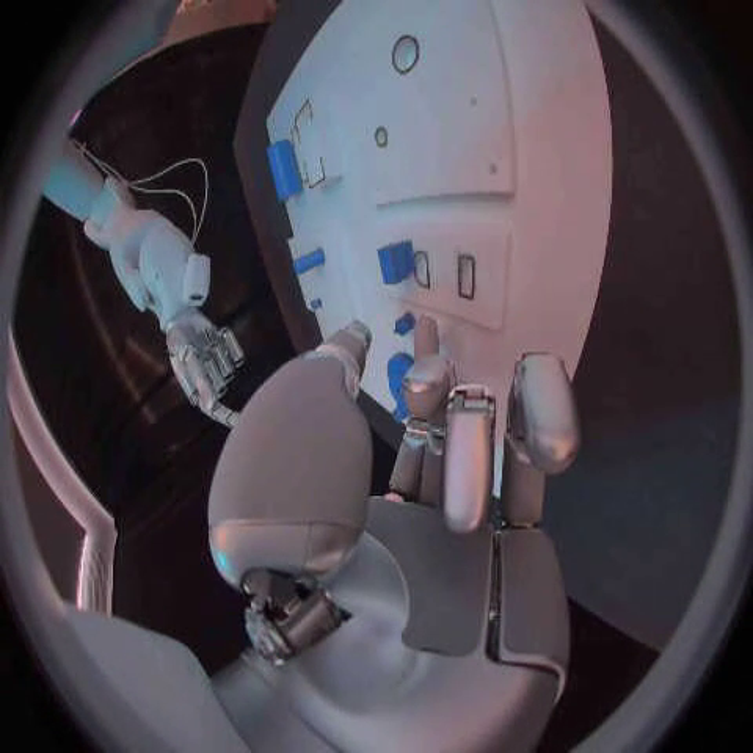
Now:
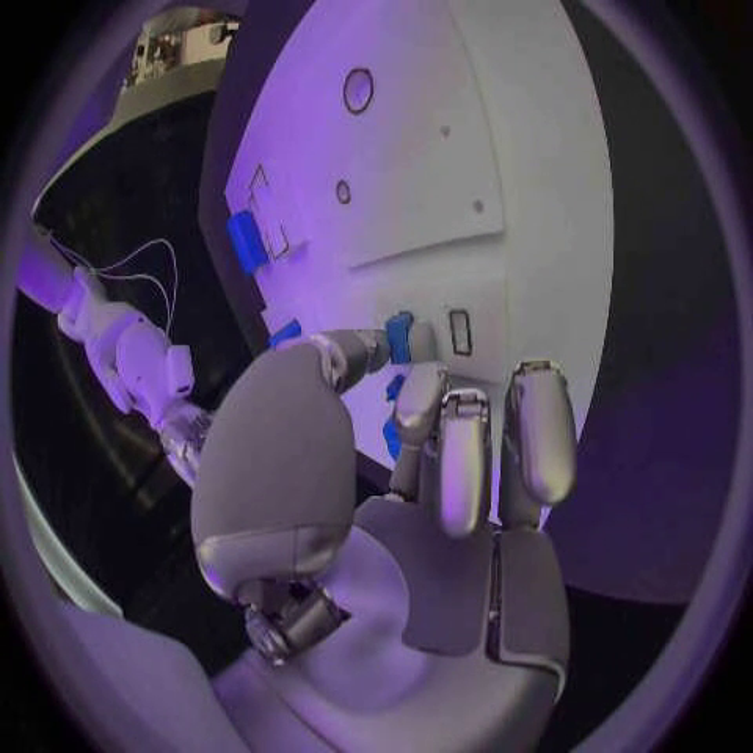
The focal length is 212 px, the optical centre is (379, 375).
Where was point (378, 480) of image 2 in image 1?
[375, 423]
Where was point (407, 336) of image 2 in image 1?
[419, 272]
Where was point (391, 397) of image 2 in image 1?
[398, 331]
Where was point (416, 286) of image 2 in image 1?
[433, 228]
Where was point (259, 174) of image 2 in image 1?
[306, 109]
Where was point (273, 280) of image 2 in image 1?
[305, 207]
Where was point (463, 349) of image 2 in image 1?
[467, 292]
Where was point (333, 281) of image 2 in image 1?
[361, 215]
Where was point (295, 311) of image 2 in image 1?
[322, 240]
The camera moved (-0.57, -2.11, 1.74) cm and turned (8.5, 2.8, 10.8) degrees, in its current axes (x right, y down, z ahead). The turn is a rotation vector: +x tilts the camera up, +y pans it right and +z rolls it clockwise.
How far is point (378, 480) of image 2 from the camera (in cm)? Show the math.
In image 1: (375, 423)
Lens distortion: too large to triangulate
Estimated depth ≈ 37.5 cm
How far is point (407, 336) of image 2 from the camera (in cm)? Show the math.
In image 1: (419, 272)
Lens distortion: too large to triangulate
Estimated depth ≈ 12.6 cm
